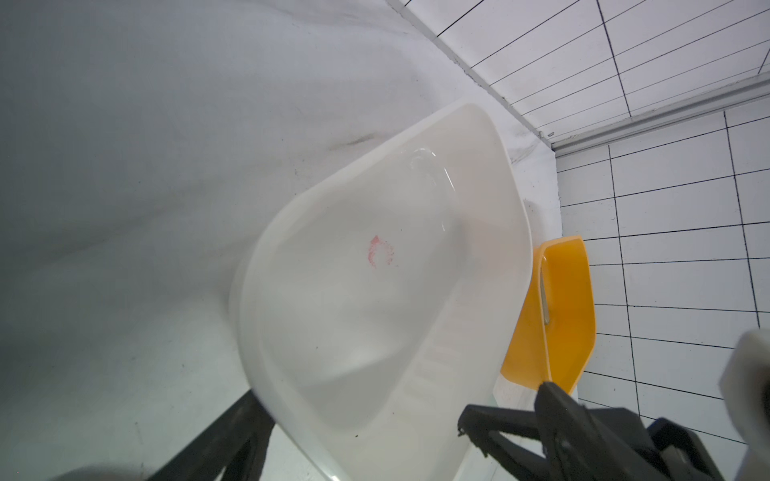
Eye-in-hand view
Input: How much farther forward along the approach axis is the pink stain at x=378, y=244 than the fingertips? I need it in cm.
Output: About 11.6 centimetres
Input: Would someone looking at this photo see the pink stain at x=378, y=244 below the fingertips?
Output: No
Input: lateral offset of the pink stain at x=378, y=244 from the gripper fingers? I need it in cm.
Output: 1.5 centimetres to the left
